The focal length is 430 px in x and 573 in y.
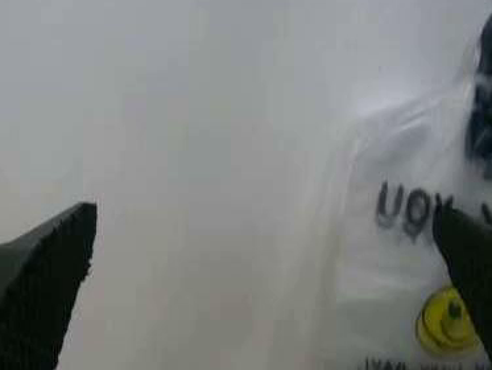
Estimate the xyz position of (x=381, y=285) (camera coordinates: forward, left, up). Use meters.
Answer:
(0.470, -0.148, -0.082)

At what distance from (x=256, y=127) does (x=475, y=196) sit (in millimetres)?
244

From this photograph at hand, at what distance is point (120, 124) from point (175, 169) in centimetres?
7.1

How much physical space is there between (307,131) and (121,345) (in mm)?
296

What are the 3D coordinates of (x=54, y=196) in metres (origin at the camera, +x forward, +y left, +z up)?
(0.482, 0.220, -0.010)

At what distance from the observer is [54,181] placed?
480 mm

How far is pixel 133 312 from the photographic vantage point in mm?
509

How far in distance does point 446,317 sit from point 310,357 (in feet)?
0.524

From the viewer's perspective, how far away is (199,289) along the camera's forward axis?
510mm

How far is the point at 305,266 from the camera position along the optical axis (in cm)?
51.3

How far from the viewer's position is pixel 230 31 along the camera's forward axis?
1.535 feet

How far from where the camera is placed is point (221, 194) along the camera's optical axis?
19.46 inches

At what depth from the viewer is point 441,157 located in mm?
468

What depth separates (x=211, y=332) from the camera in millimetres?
519
